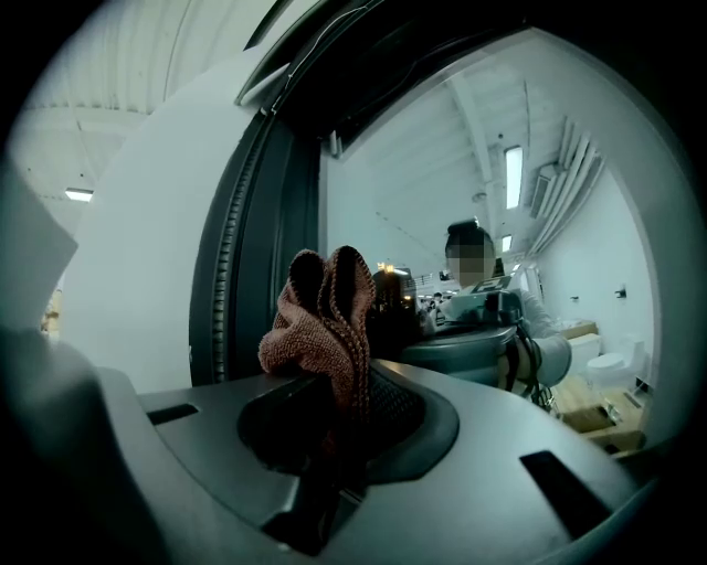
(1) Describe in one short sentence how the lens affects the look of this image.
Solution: The wide fisheye lens bends straight lines and leaves the corners dark.
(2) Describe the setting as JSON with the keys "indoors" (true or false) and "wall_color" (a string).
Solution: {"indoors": true, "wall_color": "white"}
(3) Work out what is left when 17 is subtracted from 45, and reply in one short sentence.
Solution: Subtracting 17 from 45 leaves 28.
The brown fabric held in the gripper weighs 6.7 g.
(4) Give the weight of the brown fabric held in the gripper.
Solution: 6.7 g
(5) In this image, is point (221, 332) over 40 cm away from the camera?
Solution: No.
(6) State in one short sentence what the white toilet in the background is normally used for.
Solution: It is normally used for disposing of human waste by flushing it away.
